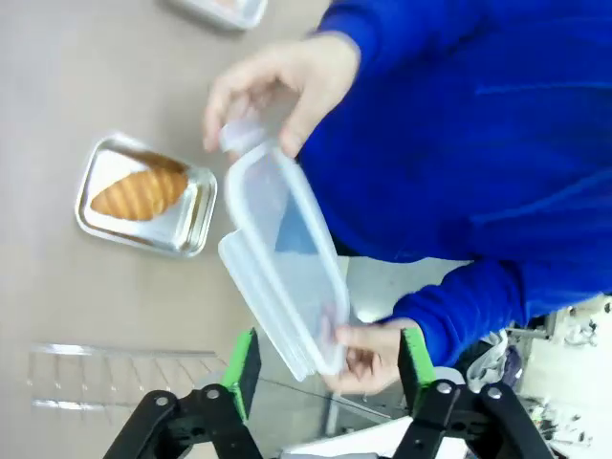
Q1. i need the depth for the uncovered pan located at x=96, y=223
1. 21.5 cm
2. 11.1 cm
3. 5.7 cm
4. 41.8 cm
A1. 4.

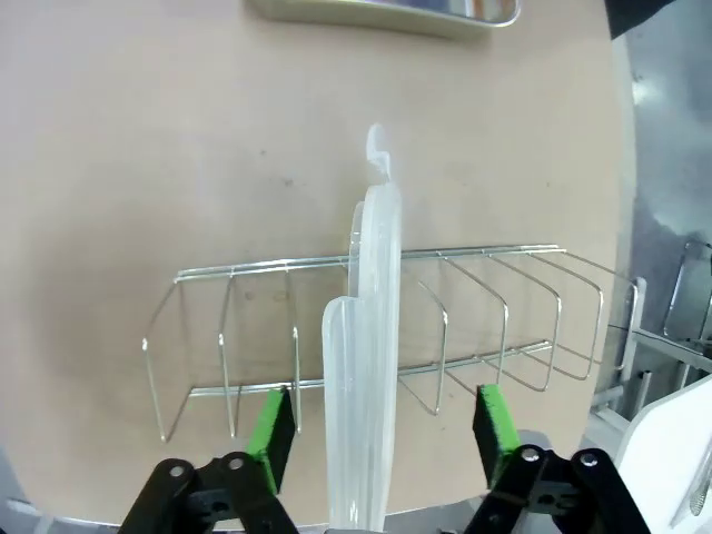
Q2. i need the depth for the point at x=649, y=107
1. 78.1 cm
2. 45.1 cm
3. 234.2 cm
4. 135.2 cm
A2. 4.

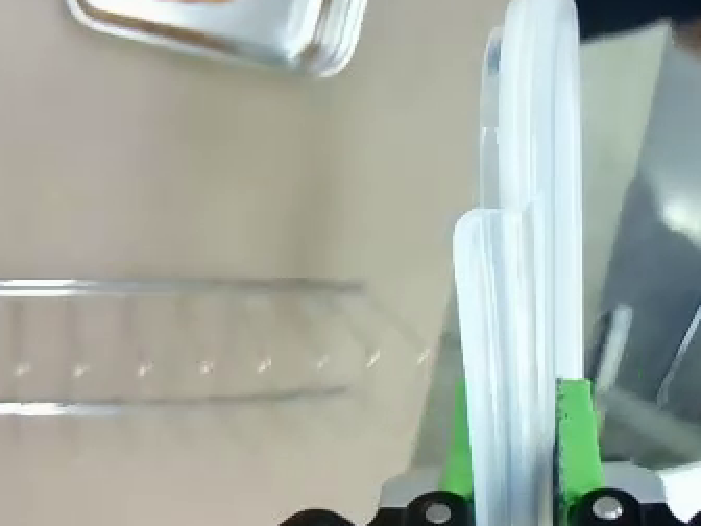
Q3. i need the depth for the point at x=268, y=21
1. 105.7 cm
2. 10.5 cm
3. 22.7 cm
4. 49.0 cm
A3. 4.

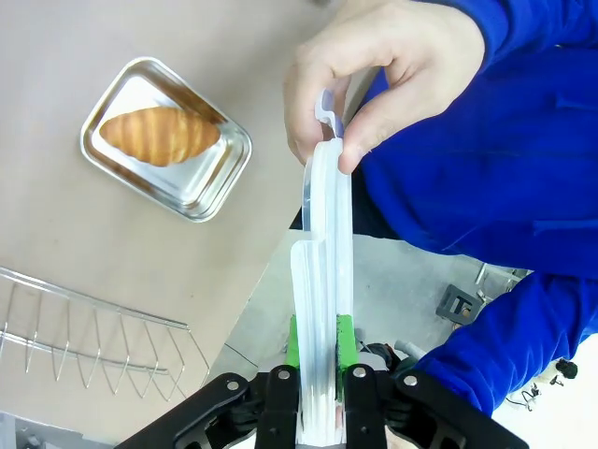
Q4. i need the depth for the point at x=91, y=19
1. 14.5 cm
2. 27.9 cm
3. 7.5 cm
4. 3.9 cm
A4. 2.

